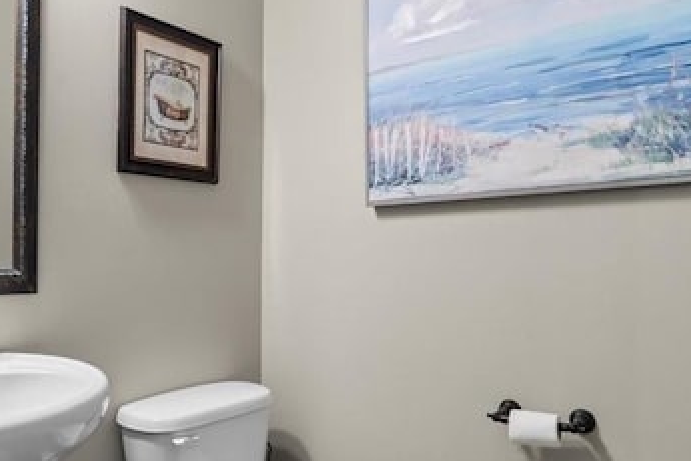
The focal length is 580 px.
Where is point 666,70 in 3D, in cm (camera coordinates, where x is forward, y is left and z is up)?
(131, -66, 33)

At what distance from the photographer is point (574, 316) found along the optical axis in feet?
4.65

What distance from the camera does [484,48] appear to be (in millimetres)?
1518

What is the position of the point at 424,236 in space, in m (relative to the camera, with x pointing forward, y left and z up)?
(1.62, -0.21, -0.02)

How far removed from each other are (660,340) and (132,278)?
1258 mm

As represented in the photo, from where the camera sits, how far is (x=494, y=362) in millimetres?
1506

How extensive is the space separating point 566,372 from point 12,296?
1.29m

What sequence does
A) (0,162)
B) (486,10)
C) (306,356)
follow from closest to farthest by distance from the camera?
(0,162) → (486,10) → (306,356)

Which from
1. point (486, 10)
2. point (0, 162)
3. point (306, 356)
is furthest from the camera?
point (306, 356)

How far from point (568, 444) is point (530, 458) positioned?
10 centimetres

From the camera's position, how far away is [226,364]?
70.1 inches

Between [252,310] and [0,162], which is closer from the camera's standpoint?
[0,162]

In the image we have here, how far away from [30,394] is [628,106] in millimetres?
1381

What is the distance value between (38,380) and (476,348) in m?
1.04

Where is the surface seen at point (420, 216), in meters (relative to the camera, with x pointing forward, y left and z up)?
(1.63, -0.20, 0.04)

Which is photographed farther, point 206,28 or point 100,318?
point 206,28

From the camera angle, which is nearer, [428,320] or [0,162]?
[0,162]

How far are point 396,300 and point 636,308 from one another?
581 mm

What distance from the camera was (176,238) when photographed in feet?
5.36

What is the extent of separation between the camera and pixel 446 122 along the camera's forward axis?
5.15 feet

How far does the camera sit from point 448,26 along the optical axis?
157 centimetres

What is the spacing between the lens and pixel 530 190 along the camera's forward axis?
56.9 inches

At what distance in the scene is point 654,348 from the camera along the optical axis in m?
1.34
